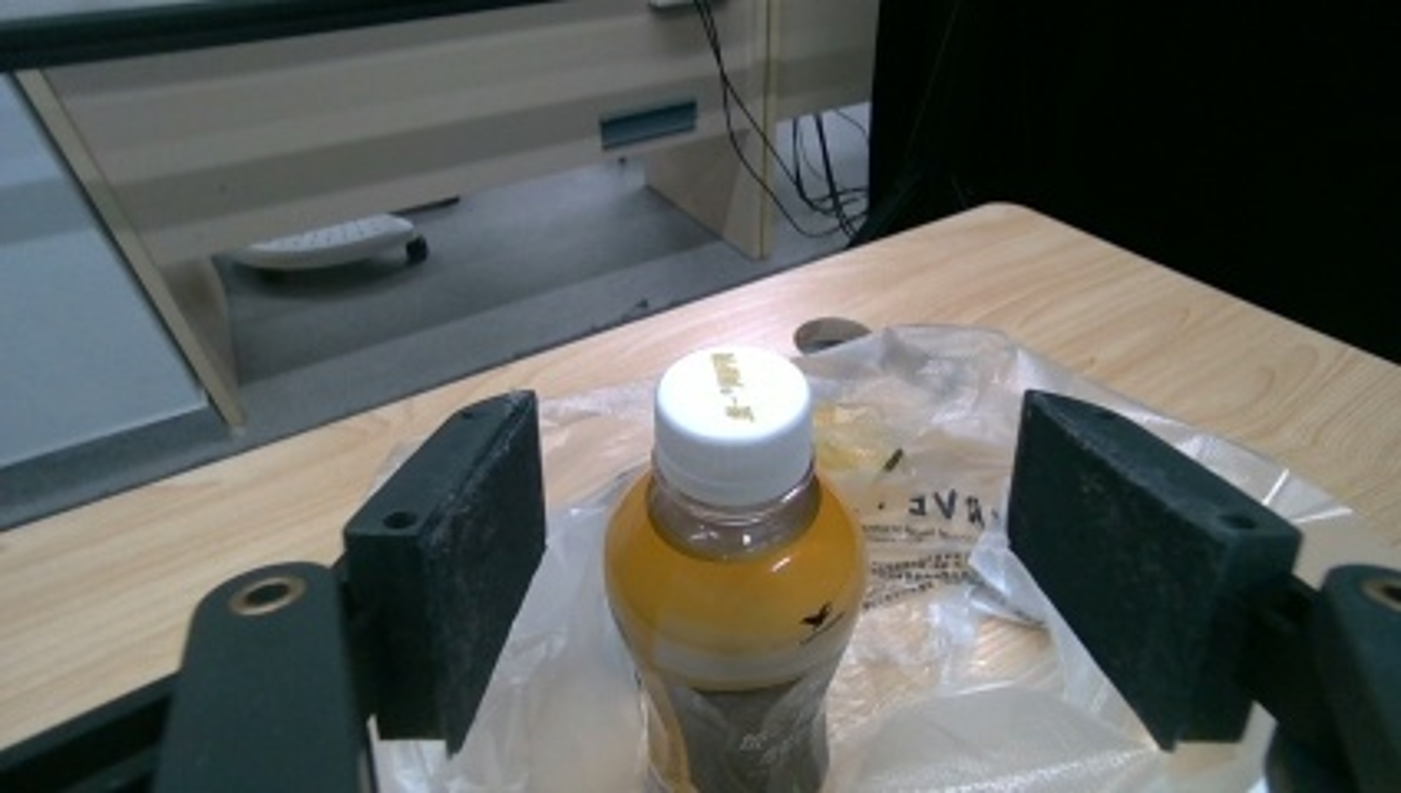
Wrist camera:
Please work out how wide the white cap at pixel [731, 391] is. In mm, please. A rough figure will do.
28
How much distance separates the camera from the bottle at pixel [731, 546]? In mm, please. A rough figure will do.
139
Seen from the camera, which is farther off, the plastic bag at pixel [976, 705] or the white cap at pixel [731, 391]?
plastic bag
